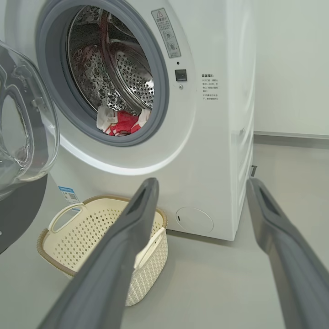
depth reading for the point at x=93, y=21:
57.4 cm.
the point at x=217, y=170/the point at x=164, y=187 closer to camera:
The point at x=217, y=170.
the point at x=208, y=95 depth:
37.7 cm.
